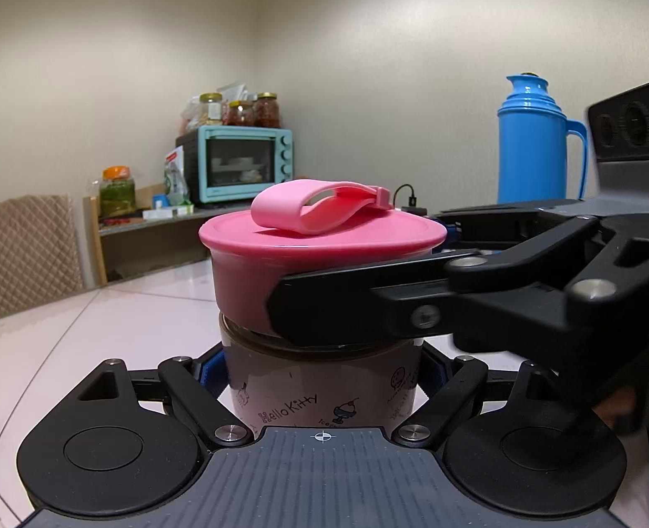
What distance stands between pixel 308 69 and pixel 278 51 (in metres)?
0.249

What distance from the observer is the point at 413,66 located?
894 millimetres

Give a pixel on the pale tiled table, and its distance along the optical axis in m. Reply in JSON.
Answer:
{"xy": [113, 317], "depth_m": 0.340}

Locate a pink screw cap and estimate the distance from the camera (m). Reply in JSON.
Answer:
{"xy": [322, 246], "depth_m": 0.073}

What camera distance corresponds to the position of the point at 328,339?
79mm

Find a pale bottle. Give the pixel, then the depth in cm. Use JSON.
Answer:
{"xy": [322, 388], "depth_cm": 8.3}

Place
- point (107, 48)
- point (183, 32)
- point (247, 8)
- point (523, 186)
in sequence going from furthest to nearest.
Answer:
point (247, 8), point (183, 32), point (107, 48), point (523, 186)

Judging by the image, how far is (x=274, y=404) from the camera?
0.089 m

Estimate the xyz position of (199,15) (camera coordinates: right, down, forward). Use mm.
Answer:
(-604, -1209, 1063)

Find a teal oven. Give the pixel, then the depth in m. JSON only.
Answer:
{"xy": [238, 163], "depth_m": 1.166}

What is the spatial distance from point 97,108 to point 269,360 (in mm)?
1349

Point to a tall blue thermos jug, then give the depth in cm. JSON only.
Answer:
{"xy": [538, 146], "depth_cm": 36.0}

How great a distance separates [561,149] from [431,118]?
640 mm

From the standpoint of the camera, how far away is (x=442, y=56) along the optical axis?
81.7 cm

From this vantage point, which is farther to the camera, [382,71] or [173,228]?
[173,228]

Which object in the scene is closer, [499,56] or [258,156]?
[499,56]

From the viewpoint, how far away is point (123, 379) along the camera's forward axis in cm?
7.4

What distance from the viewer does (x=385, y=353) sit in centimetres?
8.4

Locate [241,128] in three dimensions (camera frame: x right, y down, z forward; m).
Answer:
(-0.324, -0.530, 1.106)

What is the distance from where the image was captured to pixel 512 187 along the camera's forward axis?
410 mm

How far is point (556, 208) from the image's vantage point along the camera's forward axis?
4.13 inches

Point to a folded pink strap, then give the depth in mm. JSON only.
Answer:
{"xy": [322, 209], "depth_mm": 88}

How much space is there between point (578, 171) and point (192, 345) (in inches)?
38.68
